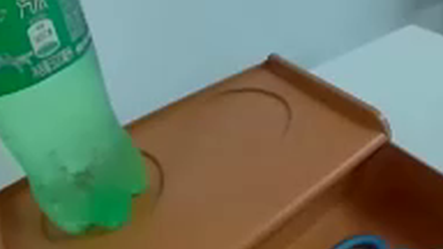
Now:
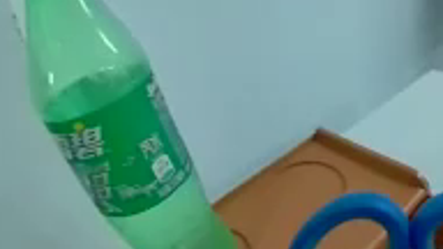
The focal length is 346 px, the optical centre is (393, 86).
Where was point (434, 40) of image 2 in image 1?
[418, 0]
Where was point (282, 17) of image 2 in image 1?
out of view
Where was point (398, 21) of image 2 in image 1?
out of view
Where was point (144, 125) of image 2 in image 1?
out of view
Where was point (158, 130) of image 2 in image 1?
out of view
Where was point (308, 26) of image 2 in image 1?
out of view
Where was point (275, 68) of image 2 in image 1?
out of view
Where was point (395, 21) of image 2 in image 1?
out of view
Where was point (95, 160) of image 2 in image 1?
out of view
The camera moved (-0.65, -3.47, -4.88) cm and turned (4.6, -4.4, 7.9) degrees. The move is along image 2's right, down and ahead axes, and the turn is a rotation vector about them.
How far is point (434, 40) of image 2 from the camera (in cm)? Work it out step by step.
Match in image 1: (418, 0)
Lens distortion: small
With the camera's turn undone = (418, 0) rotated by (-4.6, 4.4, -7.9) degrees = (434, 24)
Shift in y = 24 - 40 = -16 px
Pixels from centre = 24 - 86 = -62 px
Depth = (focal length · move down - pixels from centre · move ahead) / shift = (346 · (-3.47) - (-62) · (-4.88)) / (-16) = (-1200.62 - 302.56) / (-16) = -1503.18 / (-16) = 93.9 cm
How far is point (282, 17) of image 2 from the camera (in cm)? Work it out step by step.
Match in image 1: out of view, so can't triangulate
Depth by eye ≈ 57.1 cm
